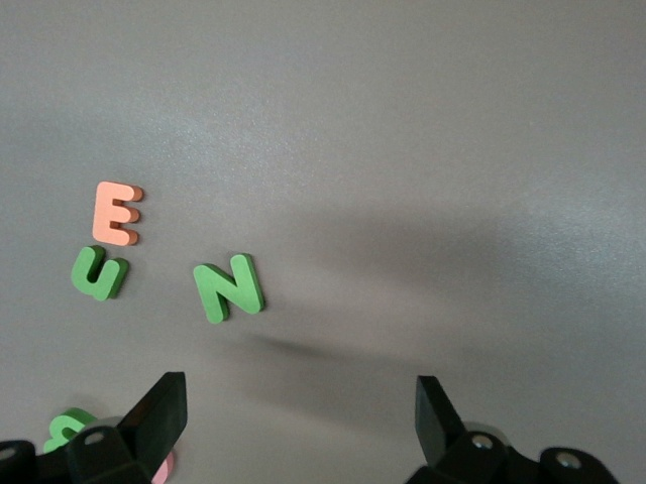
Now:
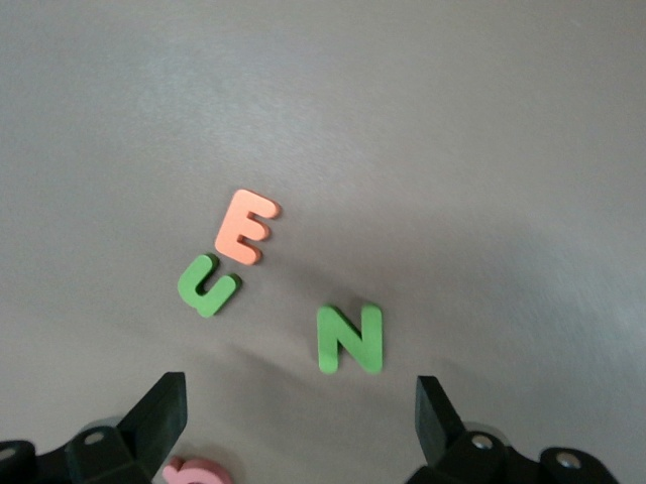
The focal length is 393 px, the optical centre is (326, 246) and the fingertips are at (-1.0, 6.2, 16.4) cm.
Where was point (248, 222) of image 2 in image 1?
[115, 208]
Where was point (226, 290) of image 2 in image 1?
[113, 273]
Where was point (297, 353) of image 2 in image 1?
[190, 314]
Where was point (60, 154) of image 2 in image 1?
out of view
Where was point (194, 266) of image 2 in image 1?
[80, 259]
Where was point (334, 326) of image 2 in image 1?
[210, 280]
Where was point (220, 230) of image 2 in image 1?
[94, 221]
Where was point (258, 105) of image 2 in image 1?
[100, 107]
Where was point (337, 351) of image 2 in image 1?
[220, 302]
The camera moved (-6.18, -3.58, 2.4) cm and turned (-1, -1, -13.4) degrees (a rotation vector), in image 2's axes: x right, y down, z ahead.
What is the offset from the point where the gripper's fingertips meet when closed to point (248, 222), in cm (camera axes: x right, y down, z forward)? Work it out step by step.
Match in image 1: (115, 208)
Lens distortion: small
Corrected for the turn = (115, 208) rotated by (1, 1, 13.4) degrees = (138, 155)
Shift in x = 138 - 248 = -110 px
Pixels from centre = 138 - 326 = -188 px
Depth = (focal length * move right - pixels from centre * move ahead) / shift = (393 * (-6.18) - (-188) * 2.4) / (-110) = (-2428.74 - (-451.2)) / (-110) = -1977.54 / (-110) = 18.0 cm
Right of the camera = (x - centre x) * depth / focal length = (248 - 326) * 18.0 / 393 = -3.6 cm
Down from the camera = (y - centre y) * depth / focal length = (222 - 246) * 18.0 / 393 = -1.1 cm
Offset = (right, down, depth) - fingertips = (-3.6, -1.1, 18.0) - (-1.0, 6.2, 16.4) = (-2.6, -7.3, 1.6) cm
Would closing now pinch that exact spot? no
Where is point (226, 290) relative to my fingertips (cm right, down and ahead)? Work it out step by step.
Match in image 1: (113, 273)
Lens distortion: small
Corrected for the turn = (113, 273) rotated by (1, 1, 13.4) degrees = (122, 217)
Shift in x = 122 - 226 = -104 px
Pixels from centre = 122 - 326 = -204 px
Depth = (focal length * move right - pixels from centre * move ahead) / shift = (393 * (-6.18) - (-204) * 2.4) / (-104) = (-2428.74 - (-489.6)) / (-104) = -1939.14 / (-104) = 18.6 cm
Right of the camera = (x - centre x) * depth / focal length = (226 - 326) * 18.6 / 393 = -4.7 cm
Down from the camera = (y - centre y) * depth / focal length = (290 - 246) * 18.6 / 393 = 2.1 cm
Offset = (right, down, depth) - fingertips = (-4.7, 2.1, 18.6) - (-1.0, 6.2, 16.4) = (-3.7, -4.1, 2.2) cm
Would closing now pinch that exact spot? no
